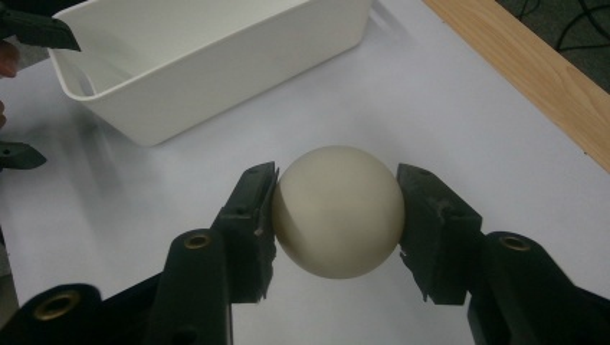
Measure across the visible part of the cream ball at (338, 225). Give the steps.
True span ≈ 4.0 cm
Edge pixels: (338, 145), (338, 278)
Span in the image = 278 - 145 = 133 px
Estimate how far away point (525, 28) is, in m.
0.379
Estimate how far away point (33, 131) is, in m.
0.324
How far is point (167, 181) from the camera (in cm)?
29.8
